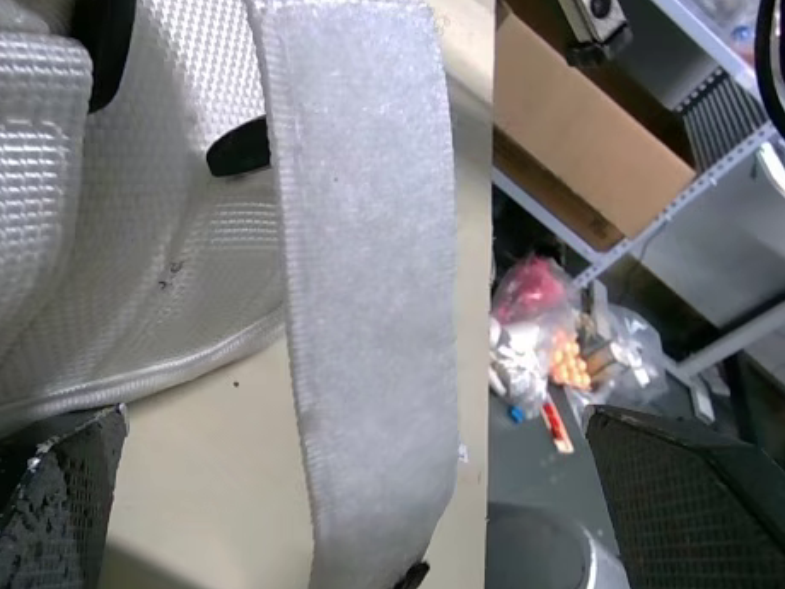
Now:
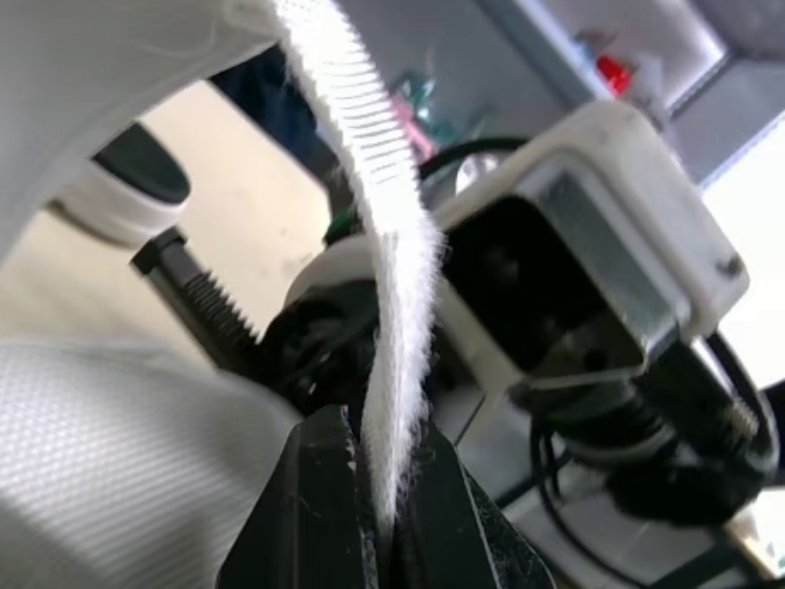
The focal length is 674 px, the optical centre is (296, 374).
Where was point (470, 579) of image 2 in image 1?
on the gripper
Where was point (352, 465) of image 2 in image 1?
on the gripper
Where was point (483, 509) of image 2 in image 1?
on the gripper
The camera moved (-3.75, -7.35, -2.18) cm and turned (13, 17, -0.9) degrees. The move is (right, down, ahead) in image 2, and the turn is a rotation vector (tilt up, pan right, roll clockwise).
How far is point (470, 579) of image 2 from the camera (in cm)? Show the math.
Match in image 1: it moves with the camera, so can't triangulate
Depth by eye ≈ 6.1 cm
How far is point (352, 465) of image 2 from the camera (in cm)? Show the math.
Match in image 1: it moves with the camera, so can't triangulate
Depth by eye ≈ 7.2 cm
